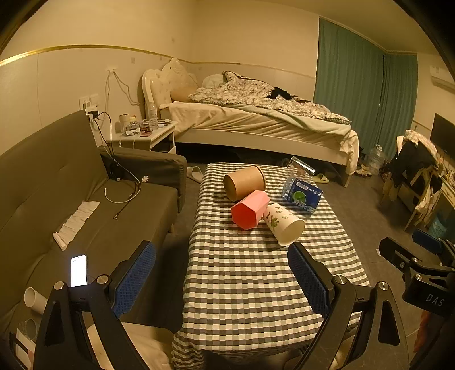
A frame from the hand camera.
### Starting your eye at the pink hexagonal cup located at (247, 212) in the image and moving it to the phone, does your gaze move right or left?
left

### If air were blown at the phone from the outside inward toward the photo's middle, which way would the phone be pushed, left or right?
right

